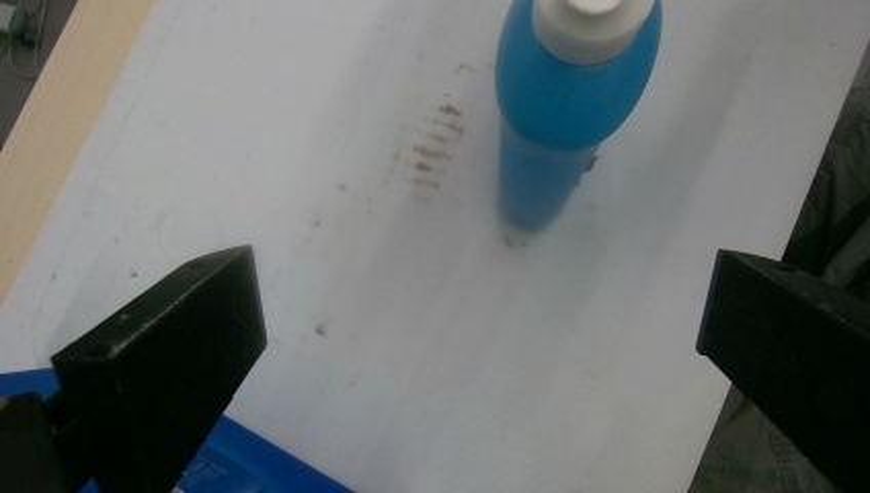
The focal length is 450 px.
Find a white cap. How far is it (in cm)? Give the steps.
Location: (587, 29)
Edges: (536, 32), (635, 32)
Apparent size = 635 - 536 = 99 px
Actual size ≈ 2.7 cm
Distance = focal length × actual size / apparent size = 450 × 2.7 / 99 = 12.3 cm
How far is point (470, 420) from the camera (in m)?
0.29
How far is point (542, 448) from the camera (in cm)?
28.8
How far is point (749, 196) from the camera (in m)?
0.29
